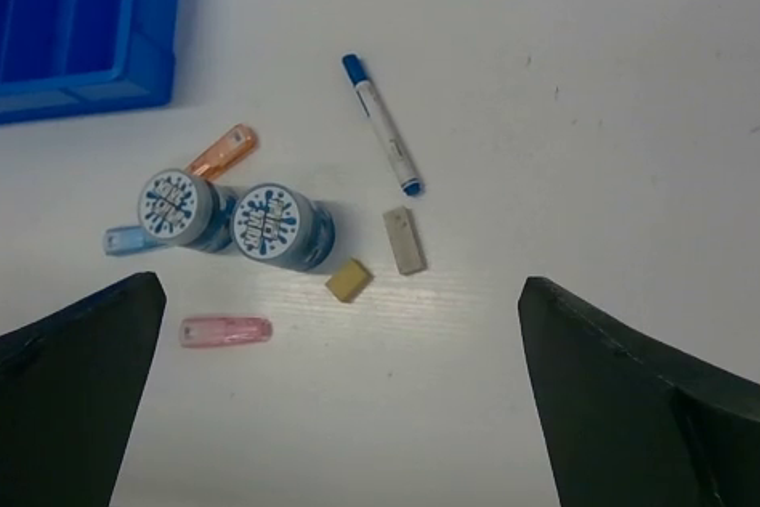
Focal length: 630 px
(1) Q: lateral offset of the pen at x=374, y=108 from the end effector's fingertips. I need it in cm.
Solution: That's 1.4 cm right.
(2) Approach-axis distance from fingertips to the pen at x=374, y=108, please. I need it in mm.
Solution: Still 339 mm.
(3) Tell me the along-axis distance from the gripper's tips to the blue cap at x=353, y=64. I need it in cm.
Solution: Looks like 37.9 cm.
